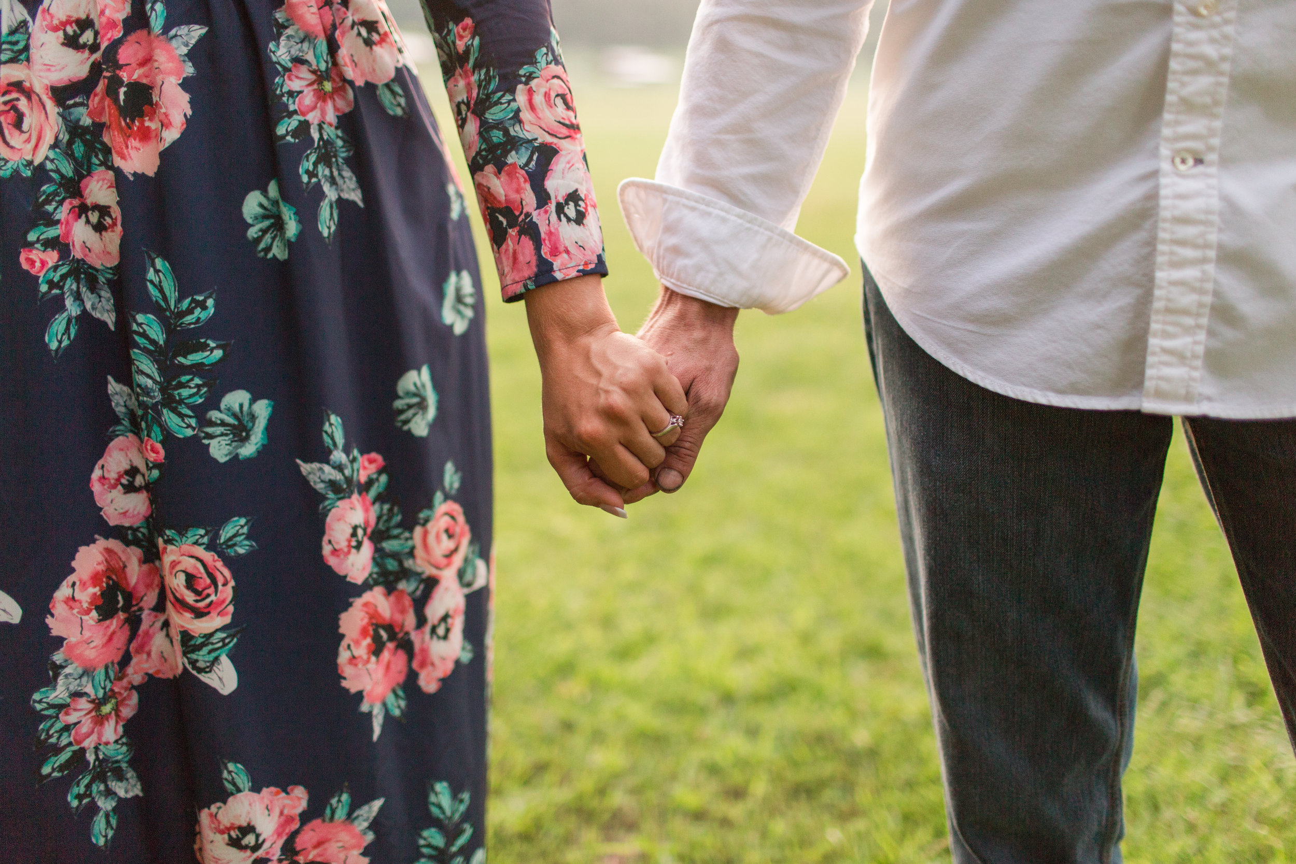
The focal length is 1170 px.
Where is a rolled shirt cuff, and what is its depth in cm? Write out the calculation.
Location: (723, 250)
Endpoints: (622, 209), (827, 289)
Apparent size = sqrt((827 - 622)**2 + (289 - 209)**2) = 220 px
Physical size ~ 14.0 cm
Distance = focal length * physical size / apparent size = 1170 * 14.0 / 220 = 74.5 cm
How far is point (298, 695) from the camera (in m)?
0.72
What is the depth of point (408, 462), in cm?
77.3
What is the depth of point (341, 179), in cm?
72.4
